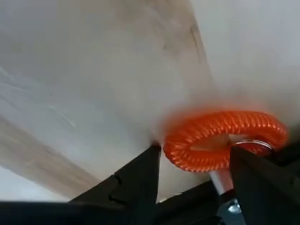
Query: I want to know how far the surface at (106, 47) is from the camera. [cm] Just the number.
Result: 6.6
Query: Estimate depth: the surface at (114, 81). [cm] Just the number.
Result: 7.5
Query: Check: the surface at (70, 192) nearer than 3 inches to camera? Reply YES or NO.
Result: NO
